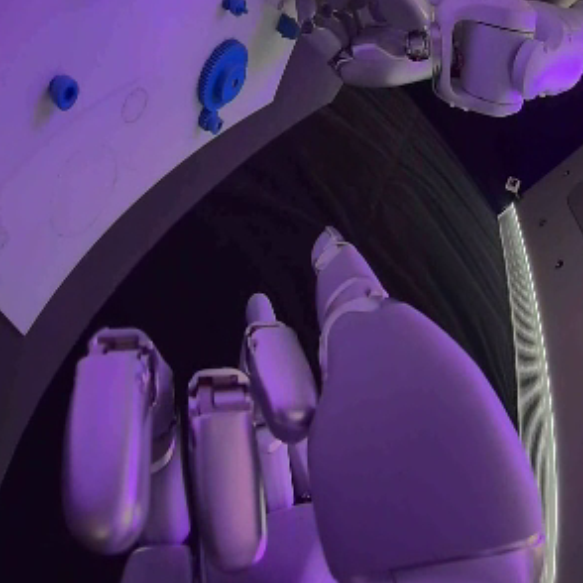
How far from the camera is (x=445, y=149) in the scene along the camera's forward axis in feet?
7.623

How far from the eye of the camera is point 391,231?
109.5 cm

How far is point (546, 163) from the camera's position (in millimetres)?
1965

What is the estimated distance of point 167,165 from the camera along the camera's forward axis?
264 mm

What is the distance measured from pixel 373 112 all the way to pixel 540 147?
6.881 ft

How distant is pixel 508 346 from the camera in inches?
54.04

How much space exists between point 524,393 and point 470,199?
5.197 ft

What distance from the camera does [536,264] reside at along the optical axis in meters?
1.617

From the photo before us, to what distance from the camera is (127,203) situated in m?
0.236

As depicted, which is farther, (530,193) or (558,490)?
(530,193)

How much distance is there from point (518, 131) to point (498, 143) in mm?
253

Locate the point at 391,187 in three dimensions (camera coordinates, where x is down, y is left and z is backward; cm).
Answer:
(-43.8, -49.3, -127.2)

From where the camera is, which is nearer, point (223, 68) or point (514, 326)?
point (223, 68)

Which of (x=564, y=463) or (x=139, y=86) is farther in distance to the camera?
(x=564, y=463)

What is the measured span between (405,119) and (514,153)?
1.458 meters

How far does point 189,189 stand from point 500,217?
11.044 feet

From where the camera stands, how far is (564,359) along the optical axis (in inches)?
38.90

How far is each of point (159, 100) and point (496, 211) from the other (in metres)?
3.447

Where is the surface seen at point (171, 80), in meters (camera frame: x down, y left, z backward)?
(-0.140, 0.102, -0.191)

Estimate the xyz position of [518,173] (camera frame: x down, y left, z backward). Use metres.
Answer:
(-1.182, -2.444, -2.212)

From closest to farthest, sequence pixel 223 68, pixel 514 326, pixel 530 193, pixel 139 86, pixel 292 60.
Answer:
pixel 139 86 → pixel 223 68 → pixel 292 60 → pixel 514 326 → pixel 530 193

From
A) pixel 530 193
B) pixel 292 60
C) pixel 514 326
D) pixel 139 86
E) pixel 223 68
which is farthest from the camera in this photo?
pixel 530 193

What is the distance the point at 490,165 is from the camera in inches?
92.76
